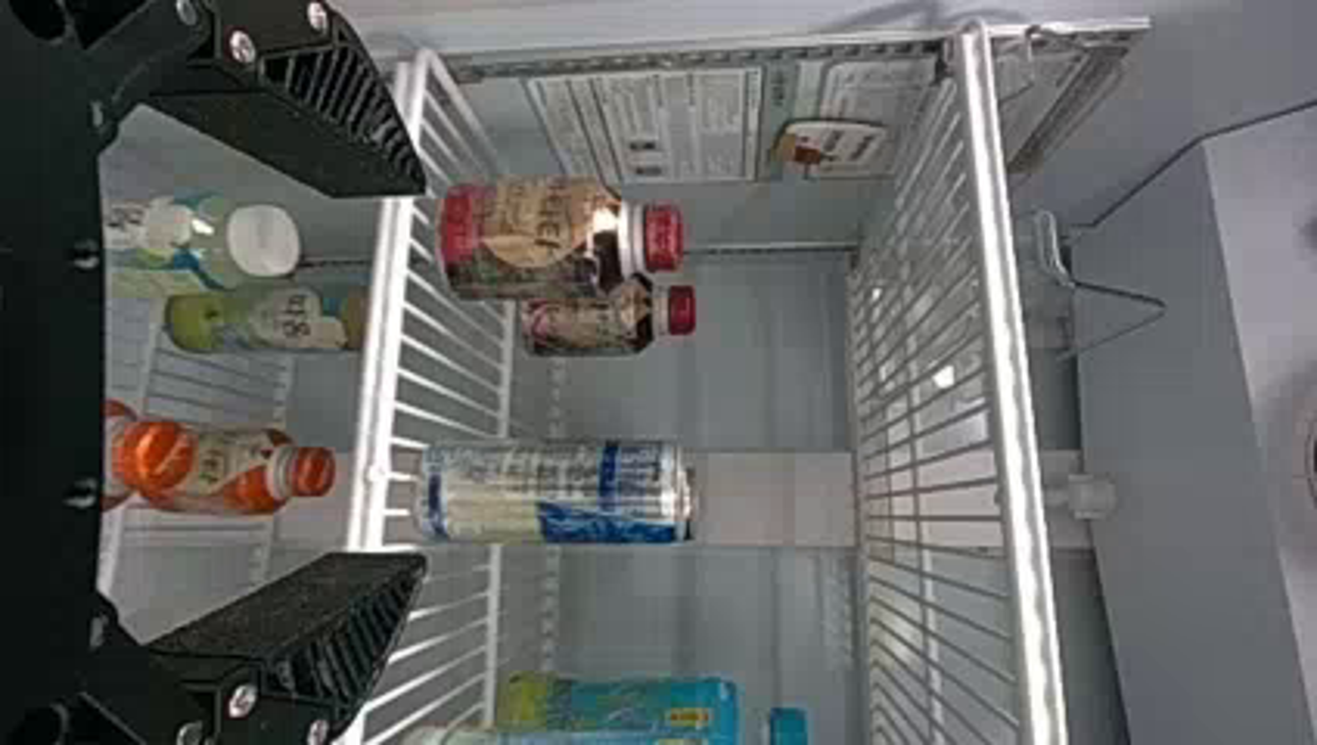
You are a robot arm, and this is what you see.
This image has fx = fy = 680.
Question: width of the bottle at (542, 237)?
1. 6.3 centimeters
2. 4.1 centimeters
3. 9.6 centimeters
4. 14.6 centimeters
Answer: 1. 6.3 centimeters

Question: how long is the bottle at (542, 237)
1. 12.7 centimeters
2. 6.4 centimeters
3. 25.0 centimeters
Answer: 1. 12.7 centimeters

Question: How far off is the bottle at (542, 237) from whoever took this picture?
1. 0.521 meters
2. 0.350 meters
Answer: 2. 0.350 meters

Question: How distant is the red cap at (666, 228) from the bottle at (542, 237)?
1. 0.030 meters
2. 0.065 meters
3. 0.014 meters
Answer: 2. 0.065 meters

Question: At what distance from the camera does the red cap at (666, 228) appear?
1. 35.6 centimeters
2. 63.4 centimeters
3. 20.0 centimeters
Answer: 1. 35.6 centimeters

